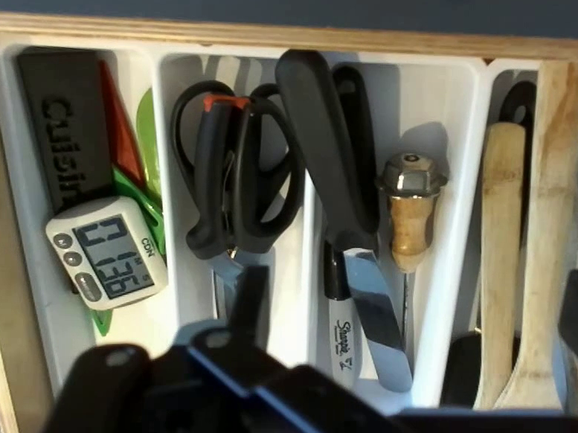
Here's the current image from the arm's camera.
I want to know how far the knife at 312,143 is from the camera. Give it in cm. A rough figure will do. Answer in a sentence.
It's about 30 centimetres away.
Tell me the distance between the knife at 312,143 and the wood-handled pick at 412,218. Give it in cm. A rough figure will do. Tell me briefly.
approx 9 centimetres
How wide is the timer at 108,250 from the gripper's point of view in cm? A rough figure will do. Answer in a sentence.
I'd put it at 6 centimetres.
